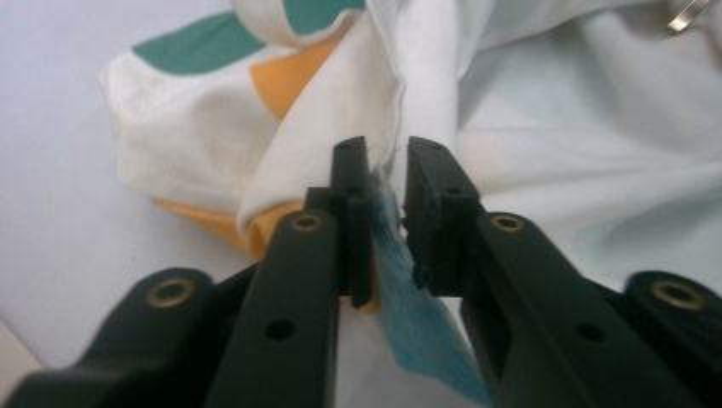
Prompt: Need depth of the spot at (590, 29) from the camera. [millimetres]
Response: 207 mm

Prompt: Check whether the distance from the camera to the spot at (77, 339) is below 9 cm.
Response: No

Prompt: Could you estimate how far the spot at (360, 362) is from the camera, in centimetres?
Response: 15.1 cm

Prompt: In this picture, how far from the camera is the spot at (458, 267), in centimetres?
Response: 8.7 cm

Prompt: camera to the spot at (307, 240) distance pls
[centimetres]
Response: 7.2 cm

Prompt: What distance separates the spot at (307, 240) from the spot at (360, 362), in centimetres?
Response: 9.9 cm

